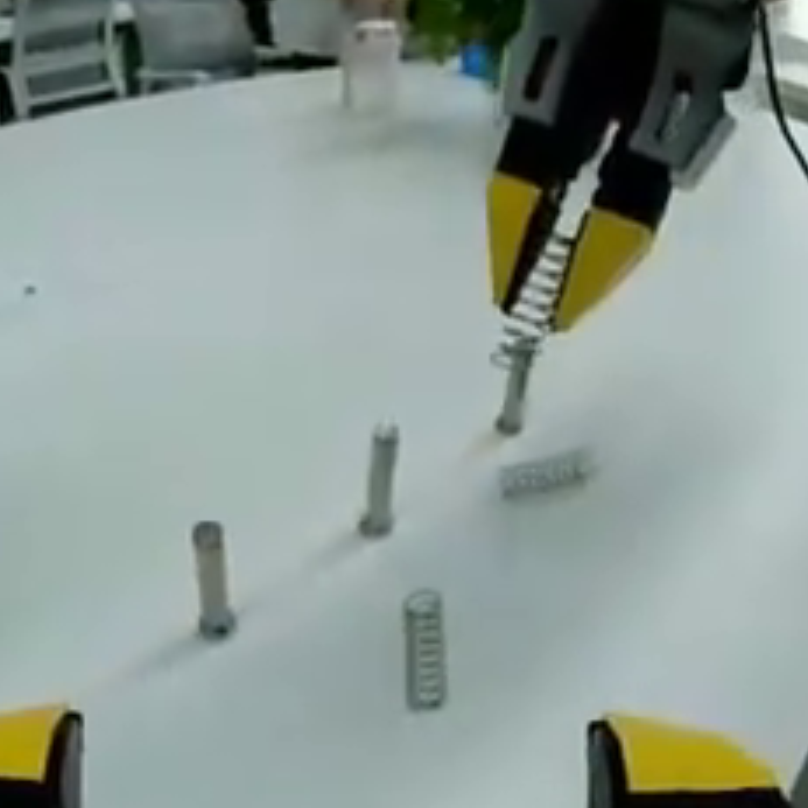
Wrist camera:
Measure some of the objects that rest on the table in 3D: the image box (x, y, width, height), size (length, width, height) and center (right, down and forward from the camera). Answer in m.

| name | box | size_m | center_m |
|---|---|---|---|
| metal bolt | [192, 521, 42, 119] | [0.012, 0.008, 0.058] | [-0.073, 0.074, 0.274] |

